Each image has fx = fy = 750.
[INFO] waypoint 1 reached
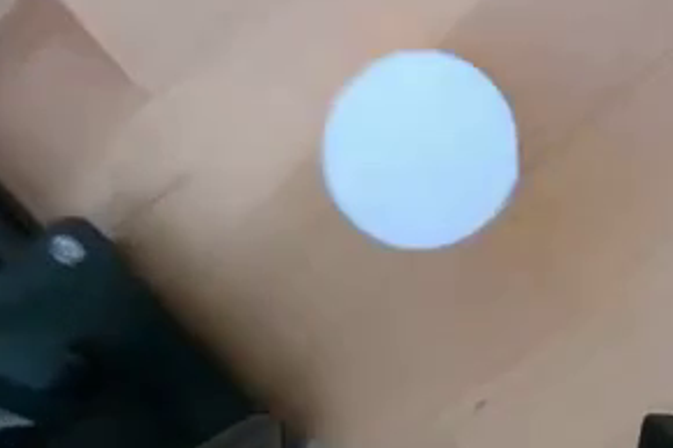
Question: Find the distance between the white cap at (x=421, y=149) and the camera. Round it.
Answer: approx. 0.17 m

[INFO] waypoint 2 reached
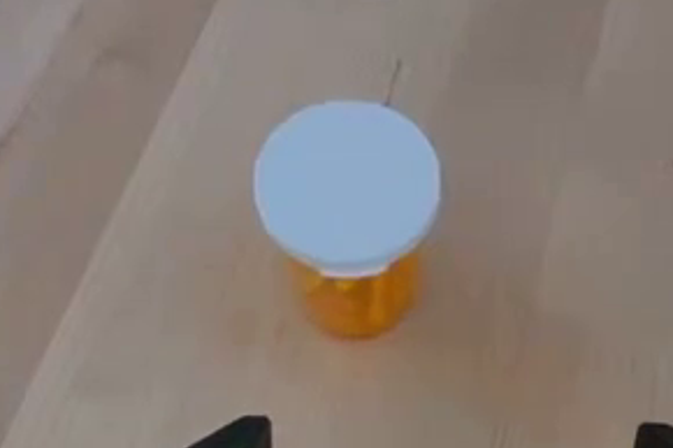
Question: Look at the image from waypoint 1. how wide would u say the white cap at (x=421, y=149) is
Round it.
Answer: approx. 0.04 m

